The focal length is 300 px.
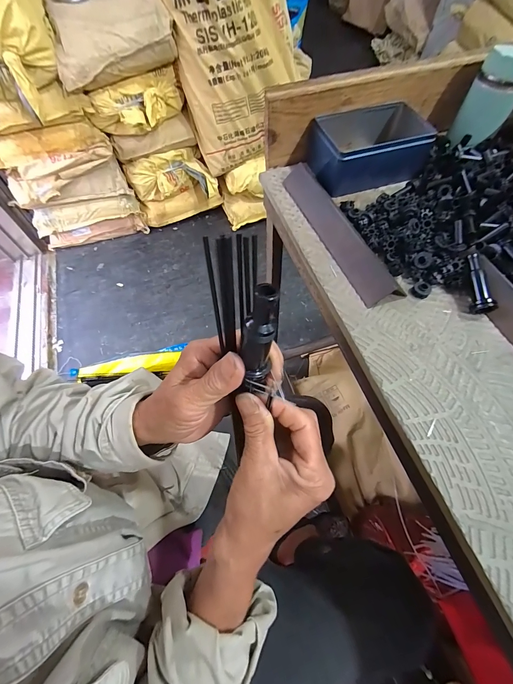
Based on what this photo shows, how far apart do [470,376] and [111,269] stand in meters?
1.540

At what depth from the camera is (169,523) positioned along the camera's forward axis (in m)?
0.342

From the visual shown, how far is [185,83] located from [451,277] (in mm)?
1335

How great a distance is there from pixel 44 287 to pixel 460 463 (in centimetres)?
176.9

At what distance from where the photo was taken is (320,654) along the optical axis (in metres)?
0.338

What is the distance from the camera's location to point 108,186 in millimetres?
1345

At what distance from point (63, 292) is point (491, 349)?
162.5 cm

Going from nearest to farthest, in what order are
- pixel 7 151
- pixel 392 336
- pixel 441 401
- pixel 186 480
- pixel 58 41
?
pixel 441 401
pixel 392 336
pixel 186 480
pixel 58 41
pixel 7 151

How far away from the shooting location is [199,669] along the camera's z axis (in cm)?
18.9

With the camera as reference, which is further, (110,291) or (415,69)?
(110,291)

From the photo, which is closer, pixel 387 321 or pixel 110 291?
pixel 387 321

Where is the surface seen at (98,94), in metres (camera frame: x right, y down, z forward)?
(-0.588, -0.922, 1.111)

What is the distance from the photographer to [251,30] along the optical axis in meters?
1.016

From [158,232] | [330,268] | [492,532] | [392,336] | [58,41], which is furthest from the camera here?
[158,232]

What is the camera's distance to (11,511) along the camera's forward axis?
0.182 m

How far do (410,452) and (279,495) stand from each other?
0.481ft

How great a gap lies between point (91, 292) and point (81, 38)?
897 millimetres

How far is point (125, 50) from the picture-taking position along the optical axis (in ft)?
3.311

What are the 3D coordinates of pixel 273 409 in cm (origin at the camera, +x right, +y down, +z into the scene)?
(1.2, 4.7, 20.5)

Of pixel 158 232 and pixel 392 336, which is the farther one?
pixel 158 232

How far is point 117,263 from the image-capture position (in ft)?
4.960

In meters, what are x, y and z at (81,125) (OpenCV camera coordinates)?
(-0.699, -0.861, 1.190)

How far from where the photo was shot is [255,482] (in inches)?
7.40
